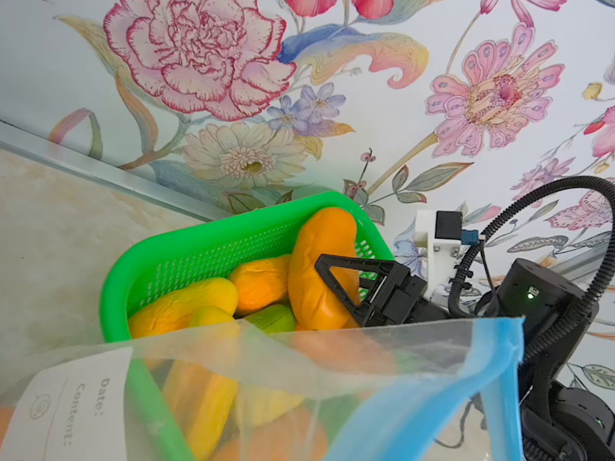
[request] Depth check: which is nearer the camera, the spot at (x=88, y=36) or the spot at (x=97, y=110)?
[reply] spot at (x=88, y=36)
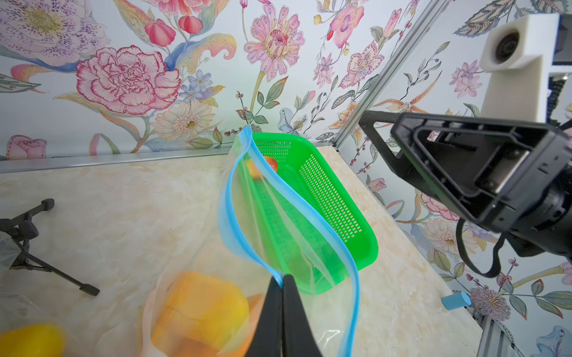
[request] Depth check: which is nearer the camera, the spot at (x=343, y=165) or the spot at (x=297, y=114)?
[reply] spot at (x=297, y=114)
